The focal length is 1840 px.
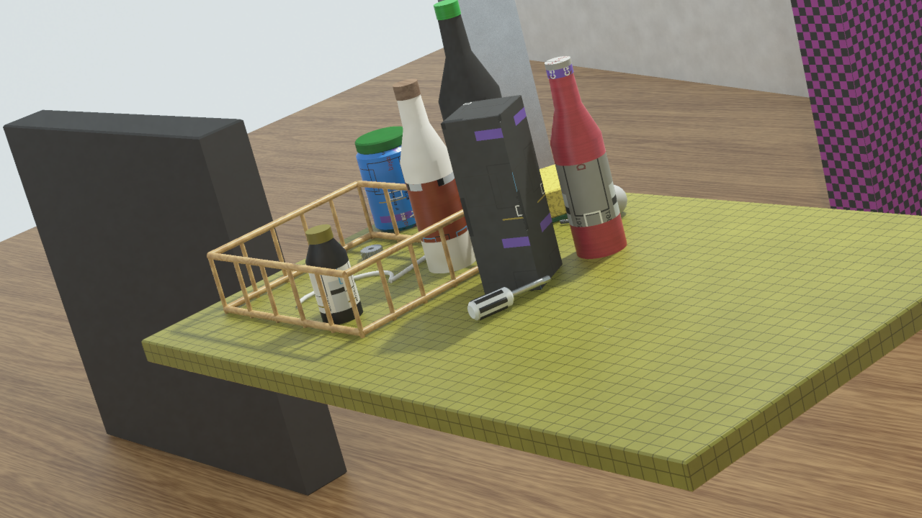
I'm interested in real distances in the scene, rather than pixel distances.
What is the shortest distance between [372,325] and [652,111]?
4.30m

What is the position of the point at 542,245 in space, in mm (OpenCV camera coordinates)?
(91, -15, 2077)

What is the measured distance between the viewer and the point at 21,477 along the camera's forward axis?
4.53m

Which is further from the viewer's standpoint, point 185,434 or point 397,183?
point 185,434

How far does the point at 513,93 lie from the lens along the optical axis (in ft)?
13.73

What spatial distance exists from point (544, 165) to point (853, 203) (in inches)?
30.33

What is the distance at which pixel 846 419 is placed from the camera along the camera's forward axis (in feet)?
12.20

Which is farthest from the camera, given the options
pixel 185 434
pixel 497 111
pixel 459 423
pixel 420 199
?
pixel 185 434

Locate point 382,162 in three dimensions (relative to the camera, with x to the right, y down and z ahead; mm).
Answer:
(-101, -125, 2371)

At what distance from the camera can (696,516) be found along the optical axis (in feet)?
11.46

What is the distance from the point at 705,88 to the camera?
6367mm

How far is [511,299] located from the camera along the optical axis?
2028 millimetres

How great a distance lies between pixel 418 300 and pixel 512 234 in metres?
0.14

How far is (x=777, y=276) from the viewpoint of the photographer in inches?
75.82

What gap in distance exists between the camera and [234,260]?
2193 mm

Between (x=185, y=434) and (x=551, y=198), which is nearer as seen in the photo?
(x=551, y=198)

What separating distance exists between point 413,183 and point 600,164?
9.04 inches

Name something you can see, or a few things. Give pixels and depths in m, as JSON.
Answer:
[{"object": "jar", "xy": [385, 169], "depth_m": 2.374}]
